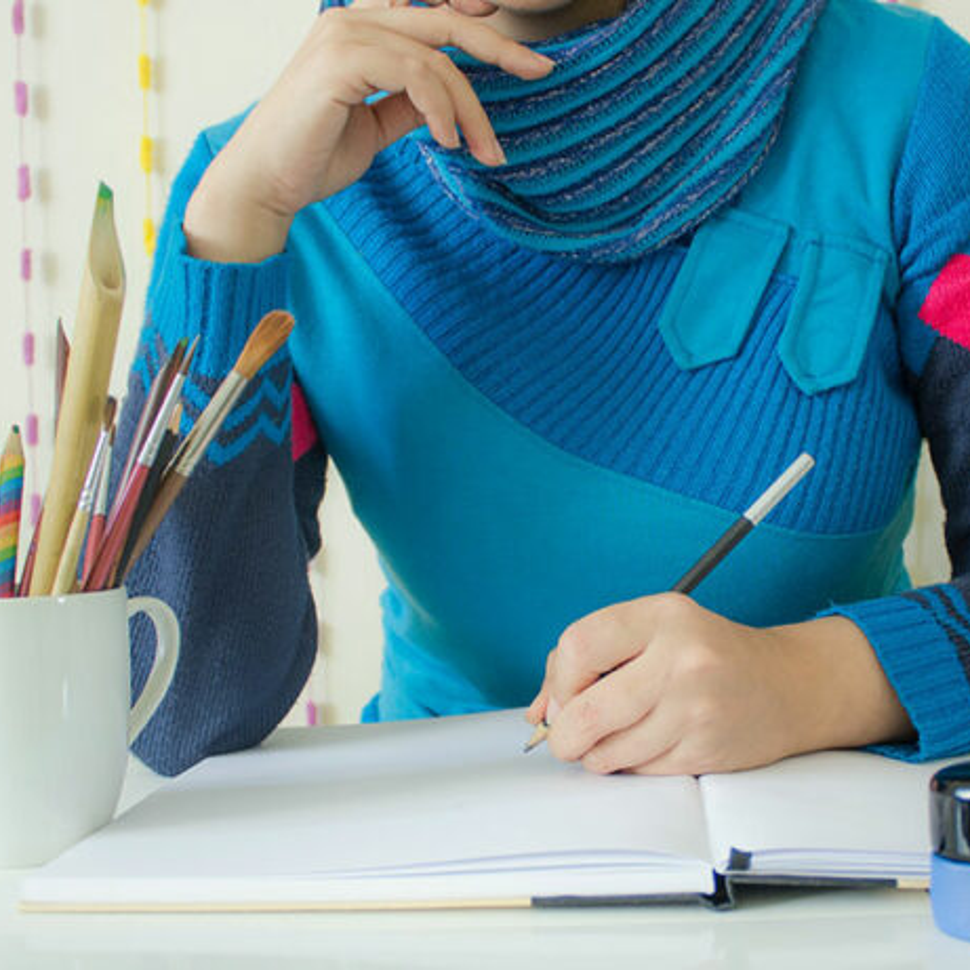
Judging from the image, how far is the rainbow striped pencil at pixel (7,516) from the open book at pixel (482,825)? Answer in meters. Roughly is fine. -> About 0.22 m.
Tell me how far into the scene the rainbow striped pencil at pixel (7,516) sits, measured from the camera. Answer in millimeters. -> The depth is 808 mm.
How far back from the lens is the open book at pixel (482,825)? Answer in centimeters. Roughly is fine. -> 77 cm, roughly.
